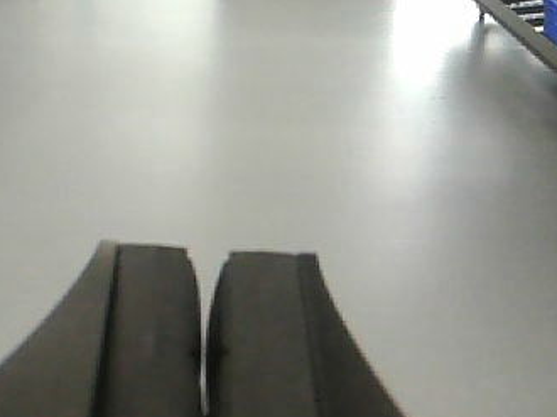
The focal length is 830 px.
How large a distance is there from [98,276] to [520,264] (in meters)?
1.949

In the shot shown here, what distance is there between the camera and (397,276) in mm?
1877

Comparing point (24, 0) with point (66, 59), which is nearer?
point (66, 59)

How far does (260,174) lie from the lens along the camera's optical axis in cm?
223.4

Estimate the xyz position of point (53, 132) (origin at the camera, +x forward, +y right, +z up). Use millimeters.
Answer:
(2351, -647, 215)

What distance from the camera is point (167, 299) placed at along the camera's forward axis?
10.5 cm

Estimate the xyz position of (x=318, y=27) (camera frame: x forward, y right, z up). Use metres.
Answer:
(3.384, 0.164, 0.733)

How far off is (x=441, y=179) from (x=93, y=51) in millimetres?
1380

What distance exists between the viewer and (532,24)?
3008 millimetres

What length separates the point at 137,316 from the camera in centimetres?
10.1

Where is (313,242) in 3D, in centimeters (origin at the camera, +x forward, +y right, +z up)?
(196.3, 7.8, -7.7)

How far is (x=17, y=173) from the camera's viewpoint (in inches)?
83.72

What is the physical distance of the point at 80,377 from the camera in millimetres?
87

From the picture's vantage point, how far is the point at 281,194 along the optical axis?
2149 millimetres

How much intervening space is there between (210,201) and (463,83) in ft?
4.087

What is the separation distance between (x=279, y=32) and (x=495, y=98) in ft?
2.946

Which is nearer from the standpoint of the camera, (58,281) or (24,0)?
(58,281)

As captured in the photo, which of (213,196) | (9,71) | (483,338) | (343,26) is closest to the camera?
(483,338)

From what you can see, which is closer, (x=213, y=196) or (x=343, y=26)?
(x=213, y=196)

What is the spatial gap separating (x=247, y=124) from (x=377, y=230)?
655 mm

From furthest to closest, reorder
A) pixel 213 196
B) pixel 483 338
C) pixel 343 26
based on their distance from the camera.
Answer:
1. pixel 343 26
2. pixel 213 196
3. pixel 483 338

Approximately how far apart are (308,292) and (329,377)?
0.015 m

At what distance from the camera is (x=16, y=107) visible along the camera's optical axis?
2.488 m
